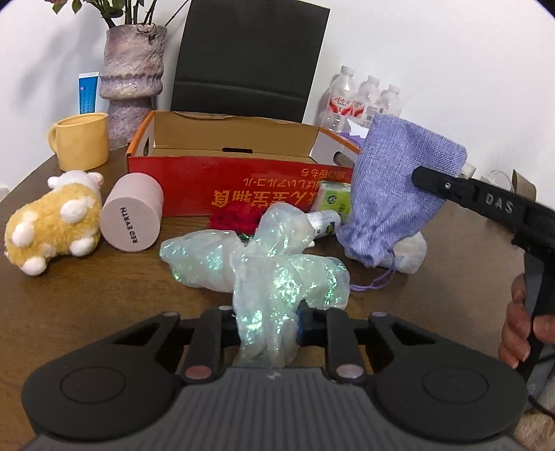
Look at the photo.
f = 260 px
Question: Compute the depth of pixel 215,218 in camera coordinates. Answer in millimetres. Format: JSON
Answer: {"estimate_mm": 263}

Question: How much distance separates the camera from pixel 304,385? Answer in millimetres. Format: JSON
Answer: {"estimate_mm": 54}

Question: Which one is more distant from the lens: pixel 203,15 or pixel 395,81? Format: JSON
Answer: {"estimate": "pixel 395,81"}

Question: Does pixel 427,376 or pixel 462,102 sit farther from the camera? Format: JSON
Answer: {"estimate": "pixel 462,102"}

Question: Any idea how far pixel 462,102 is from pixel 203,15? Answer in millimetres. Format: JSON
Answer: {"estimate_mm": 804}

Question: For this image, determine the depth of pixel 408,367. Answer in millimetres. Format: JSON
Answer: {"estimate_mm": 56}

